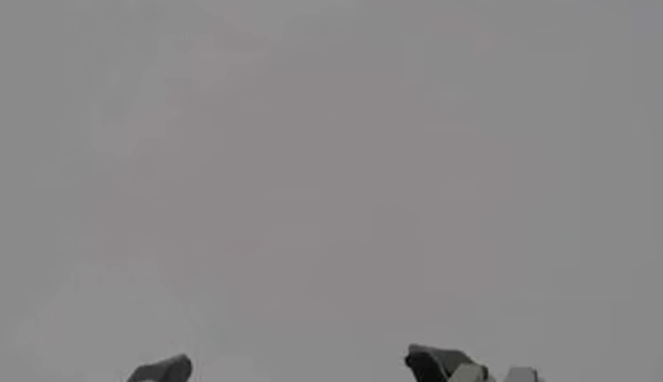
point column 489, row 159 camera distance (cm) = 39.5
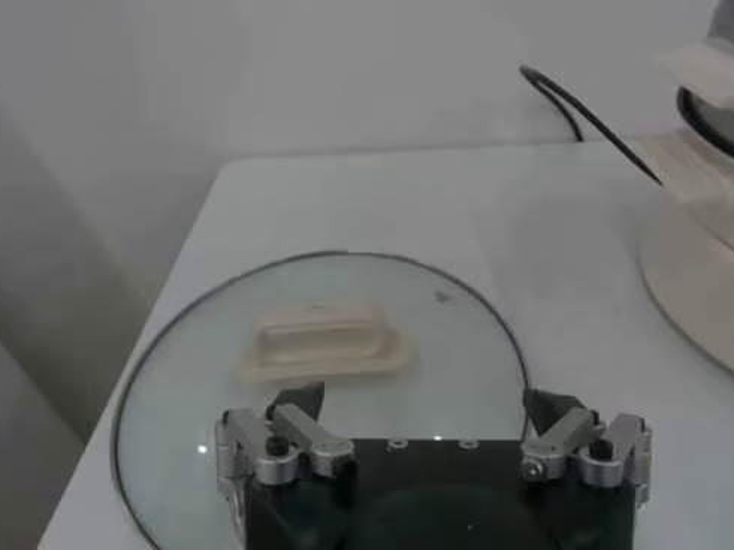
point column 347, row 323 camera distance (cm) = 30.8
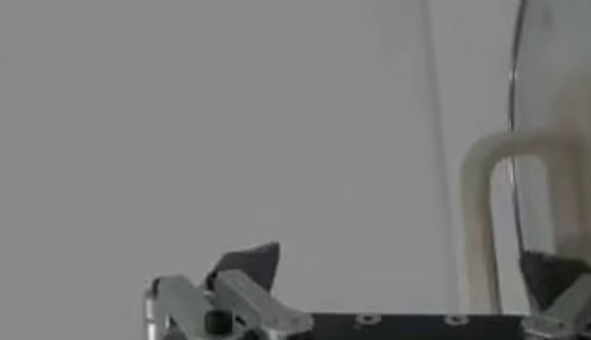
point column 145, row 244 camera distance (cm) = 56.5
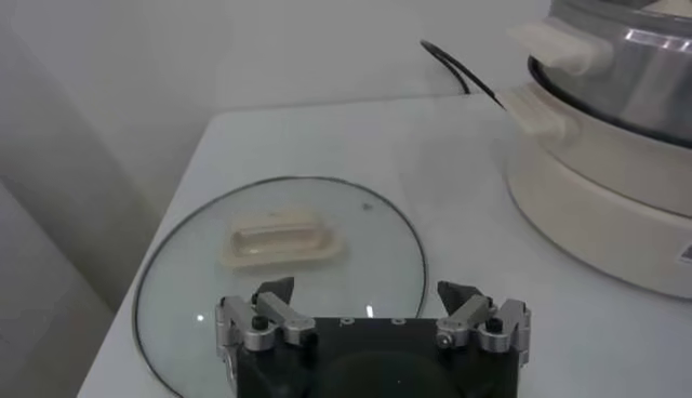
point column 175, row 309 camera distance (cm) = 31.8
